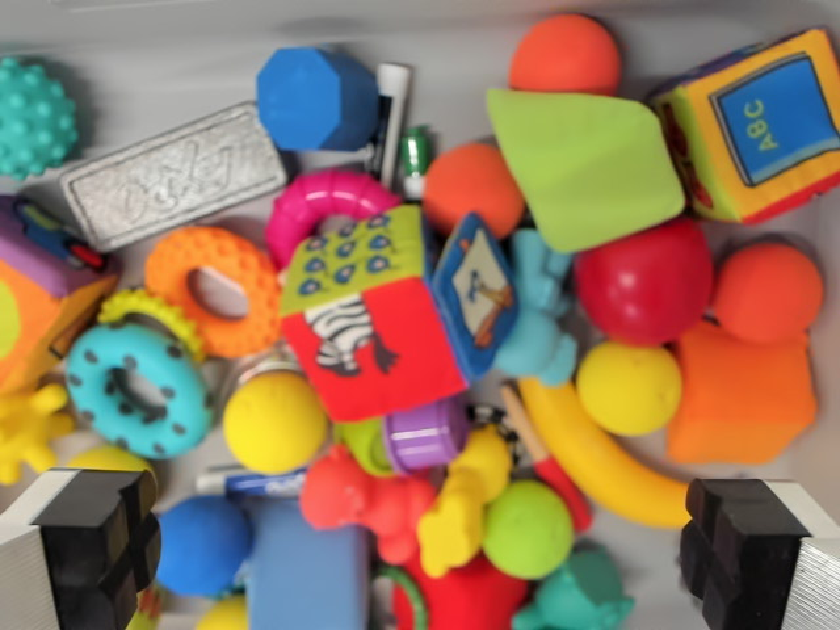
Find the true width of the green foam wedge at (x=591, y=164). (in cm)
7.2 cm
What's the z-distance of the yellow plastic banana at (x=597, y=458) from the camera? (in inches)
17.0 in
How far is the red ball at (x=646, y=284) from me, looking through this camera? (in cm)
37.0 cm
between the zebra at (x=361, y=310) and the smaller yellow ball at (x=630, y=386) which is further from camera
the smaller yellow ball
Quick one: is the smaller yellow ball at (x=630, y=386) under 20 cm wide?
yes
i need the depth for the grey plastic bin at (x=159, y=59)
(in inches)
15.5 in
